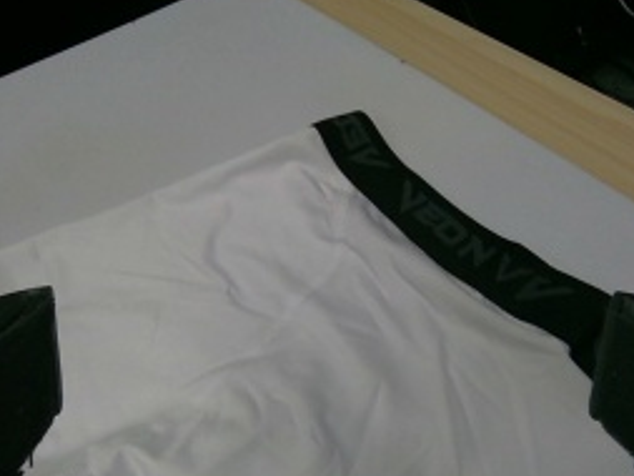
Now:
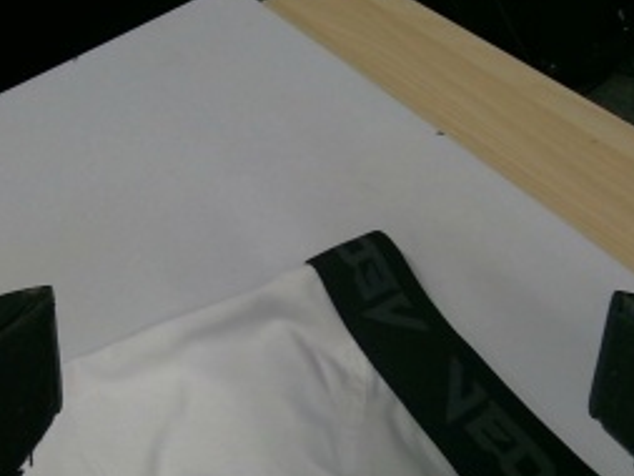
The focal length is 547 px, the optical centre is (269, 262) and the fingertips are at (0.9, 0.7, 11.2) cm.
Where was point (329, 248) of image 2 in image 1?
[326, 118]
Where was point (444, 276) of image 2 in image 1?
[403, 140]
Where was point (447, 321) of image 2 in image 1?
[403, 163]
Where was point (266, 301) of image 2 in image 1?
[285, 147]
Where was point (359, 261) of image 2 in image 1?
[345, 126]
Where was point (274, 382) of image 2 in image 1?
[291, 196]
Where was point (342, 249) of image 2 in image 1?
[334, 118]
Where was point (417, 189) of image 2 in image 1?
[385, 92]
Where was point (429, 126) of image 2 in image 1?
[393, 57]
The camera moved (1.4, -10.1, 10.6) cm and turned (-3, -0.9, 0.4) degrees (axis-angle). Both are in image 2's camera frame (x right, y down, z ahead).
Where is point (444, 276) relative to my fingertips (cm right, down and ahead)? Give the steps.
Match in image 1: (403, 140)
Lens distortion: small
Without the rotation = (403, 140) rotated by (3, 0.9, -0.4) degrees = (413, 108)
Disparity in y = 108 - 276 = -168 px
Pixels from centre = 108 - 262 = -154 px
Depth = (focal length * move down - pixels from centre * move ahead) / disparity = (547 * (-10.1) - (-154) * 10.6) / (-168) = (-5524.7 - (-1632.4)) / (-168) = -3892.3 / (-168) = 23.2 cm
Right of the camera = (x - centre x) * depth / focal length = (444 - 269) * 23.2 / 547 = 7.4 cm
Down from the camera = (y - centre y) * depth / focal length = (276 - 262) * 23.2 / 547 = 0.6 cm
Offset = (right, down, depth) - fingertips = (7.4, 0.6, 23.2) - (0.9, 0.7, 11.2) = (6.5, -0.1, 12.0) cm
Between the fingers? no
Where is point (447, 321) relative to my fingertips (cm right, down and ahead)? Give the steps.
Match in image 1: (403, 163)
Lens distortion: small
Without the rotation = (403, 163) rotated by (3, 0.9, -0.4) degrees = (413, 132)
Disparity in y = 132 - 321 = -189 px
Pixels from centre = 132 - 262 = -130 px
Depth = (focal length * move down - pixels from centre * move ahead) / disparity = (547 * (-10.1) - (-130) * 10.6) / (-189) = (-5524.7 - (-1378)) / (-189) = -4146.7 / (-189) = 21.9 cm
Right of the camera = (x - centre x) * depth / focal length = (447 - 269) * 21.9 / 547 = 7.1 cm
Down from the camera = (y - centre y) * depth / focal length = (321 - 262) * 21.9 / 547 = 2.4 cm
Offset = (right, down, depth) - fingertips = (7.1, 2.4, 21.9) - (0.9, 0.7, 11.2) = (6.2, 1.7, 10.7) cm
Between the fingers? no
